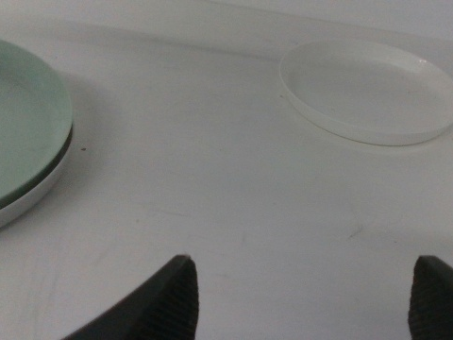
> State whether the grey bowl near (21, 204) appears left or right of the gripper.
left
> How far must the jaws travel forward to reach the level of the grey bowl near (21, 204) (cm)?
about 13.4 centimetres
